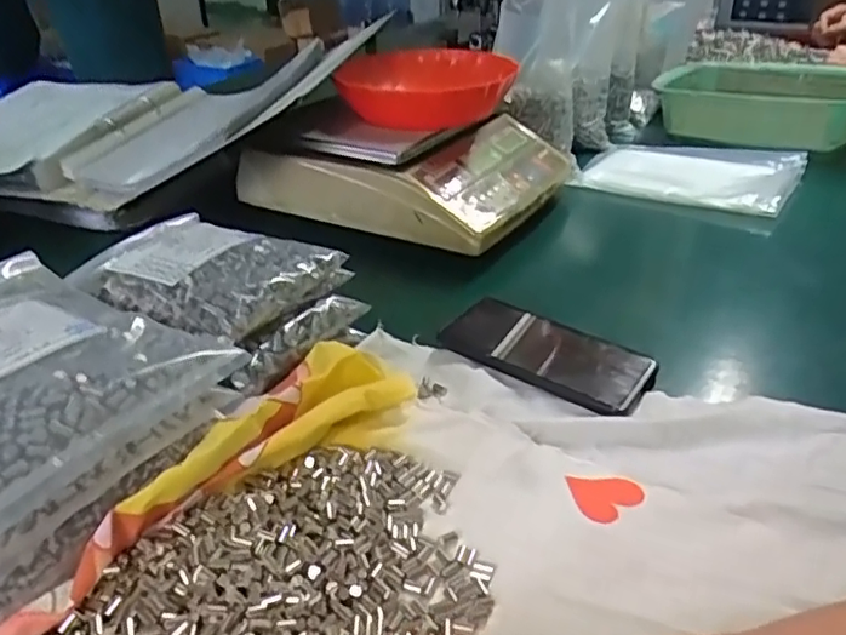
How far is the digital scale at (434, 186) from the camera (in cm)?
83.2
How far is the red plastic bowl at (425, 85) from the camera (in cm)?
81.8
